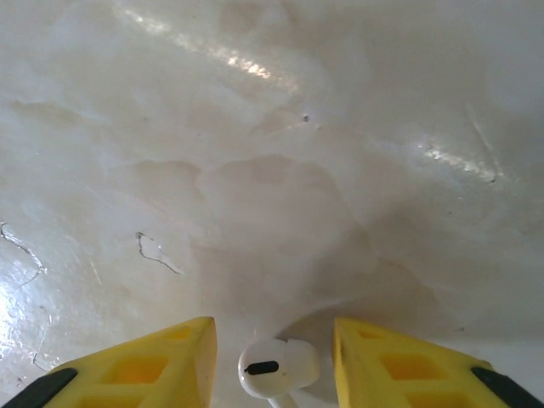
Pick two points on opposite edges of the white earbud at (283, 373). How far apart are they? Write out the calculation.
Actual size ≈ 2.4 cm
Opposite edges: (239, 373), (319, 373)
Size in the image = 319 − 239 = 80 px
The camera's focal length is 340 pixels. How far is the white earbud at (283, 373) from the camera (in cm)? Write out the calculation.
Distance = focal length × actual size / size in the image = 340 × 2.4 / 80 = 10.2 cm
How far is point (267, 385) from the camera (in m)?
0.096
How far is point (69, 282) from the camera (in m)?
0.111
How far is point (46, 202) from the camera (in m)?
0.102
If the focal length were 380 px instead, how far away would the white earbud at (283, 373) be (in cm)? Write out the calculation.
Distance = focal length × actual size / size in the image = 380 × 2.4 / 80 = 11.4 cm
